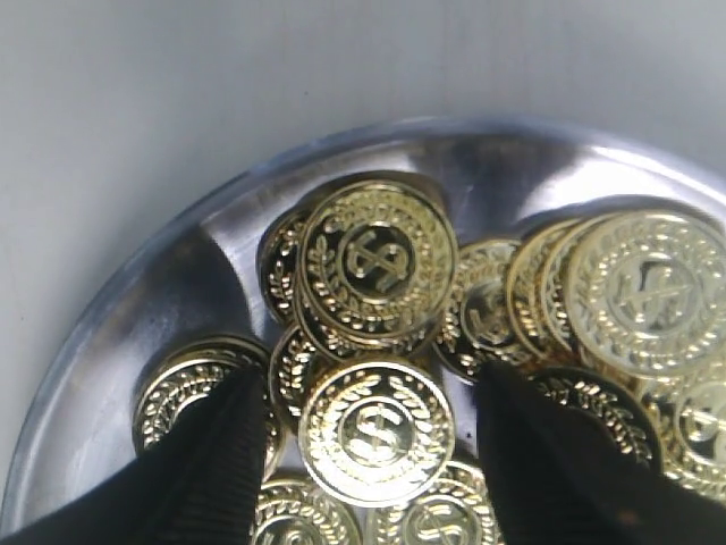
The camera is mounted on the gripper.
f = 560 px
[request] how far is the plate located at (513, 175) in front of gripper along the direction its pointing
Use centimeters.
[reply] 1.7 cm
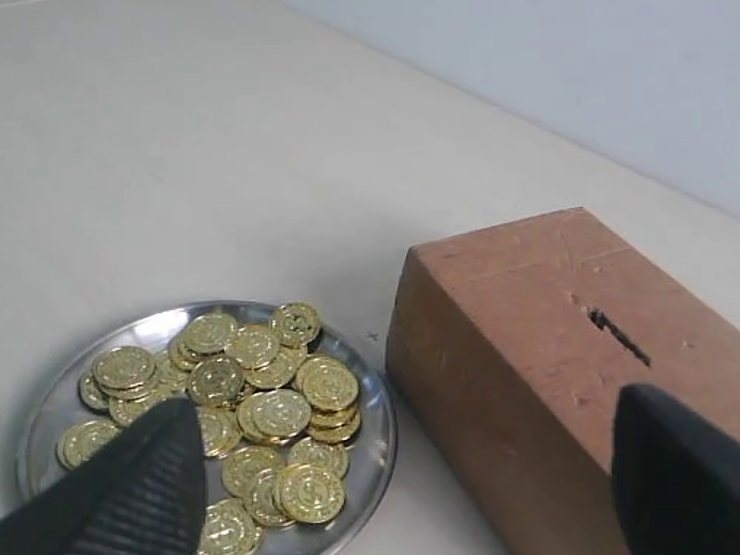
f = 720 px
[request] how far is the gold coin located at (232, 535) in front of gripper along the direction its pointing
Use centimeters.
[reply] 19.2 cm
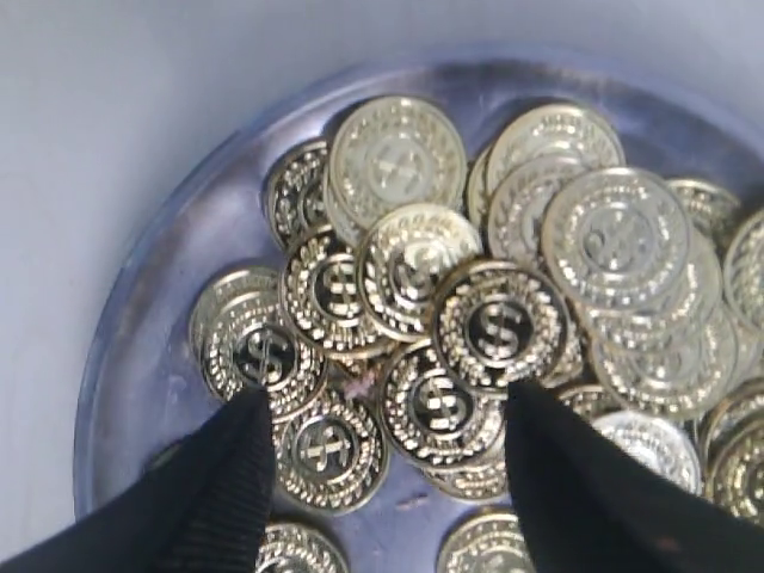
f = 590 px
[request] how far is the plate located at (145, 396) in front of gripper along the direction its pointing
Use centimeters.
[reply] 3.5 cm
